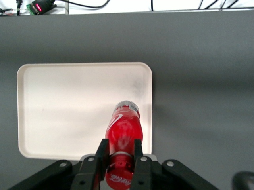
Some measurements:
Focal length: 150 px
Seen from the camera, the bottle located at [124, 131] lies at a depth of 0.17 meters.
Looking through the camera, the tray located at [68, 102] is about 0.43 meters away.
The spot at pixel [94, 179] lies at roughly 0.09 meters from the camera.
